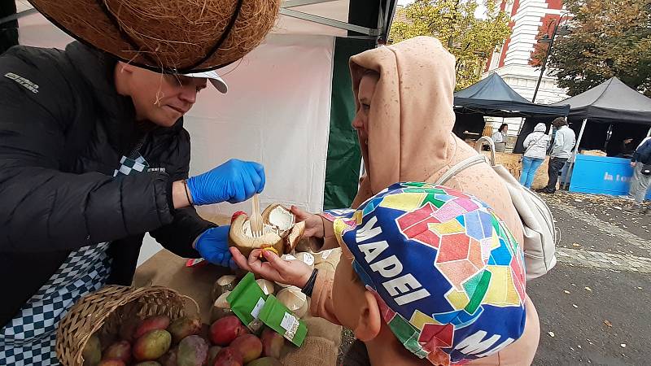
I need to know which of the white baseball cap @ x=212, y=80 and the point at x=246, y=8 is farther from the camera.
white baseball cap @ x=212, y=80
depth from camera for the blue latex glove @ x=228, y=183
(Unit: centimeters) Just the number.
83.1
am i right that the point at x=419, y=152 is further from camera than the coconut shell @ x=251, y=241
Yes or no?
no
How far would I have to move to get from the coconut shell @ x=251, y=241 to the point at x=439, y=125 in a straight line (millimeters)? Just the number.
514
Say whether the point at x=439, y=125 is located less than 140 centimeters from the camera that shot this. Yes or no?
yes
